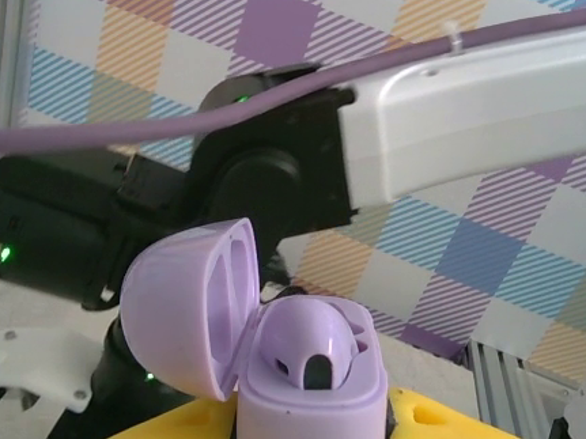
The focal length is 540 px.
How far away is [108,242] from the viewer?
23.4 cm

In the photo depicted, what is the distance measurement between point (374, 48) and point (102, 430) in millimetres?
524

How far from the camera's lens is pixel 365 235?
2.391 ft

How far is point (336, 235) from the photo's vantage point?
738mm

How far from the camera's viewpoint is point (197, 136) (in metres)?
0.22

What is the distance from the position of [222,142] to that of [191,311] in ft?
0.49

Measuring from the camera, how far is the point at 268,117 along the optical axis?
20.7cm

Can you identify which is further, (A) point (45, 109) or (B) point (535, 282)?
(A) point (45, 109)

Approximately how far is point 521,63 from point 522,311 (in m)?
0.58

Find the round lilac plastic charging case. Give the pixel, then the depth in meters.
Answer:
[309,419], 0.060 meters

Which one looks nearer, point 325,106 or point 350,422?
point 350,422

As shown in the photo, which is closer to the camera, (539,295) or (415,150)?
(415,150)

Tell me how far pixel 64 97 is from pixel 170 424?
76.7cm

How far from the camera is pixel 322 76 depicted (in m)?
0.22

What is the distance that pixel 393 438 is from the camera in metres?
0.07

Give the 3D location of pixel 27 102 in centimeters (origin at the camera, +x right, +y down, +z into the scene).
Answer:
(-37.7, -16.6, 76.5)

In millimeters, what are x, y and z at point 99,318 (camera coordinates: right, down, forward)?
(-197, 101, 548)

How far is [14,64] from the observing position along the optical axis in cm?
72.2
